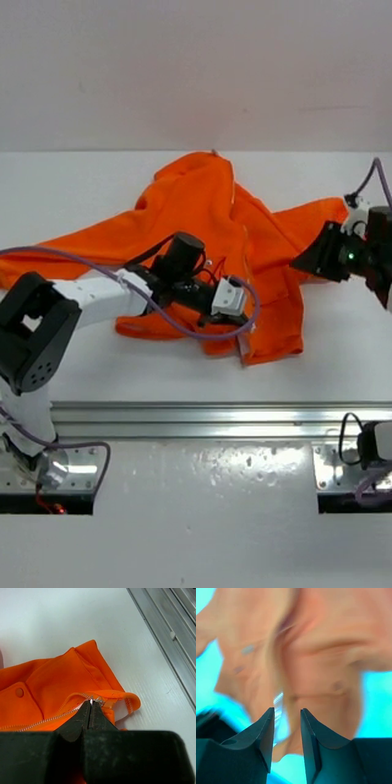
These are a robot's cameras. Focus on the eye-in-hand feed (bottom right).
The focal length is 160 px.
Would moving the gripper 0.3 m in its pointing direction leave it still before the jacket at (320, 649)?
1: No 2: Yes
1
How far across, left or right, is the jacket at (320, 649) from the jaws?
1: right 0.053 m 2: left 0.053 m
1
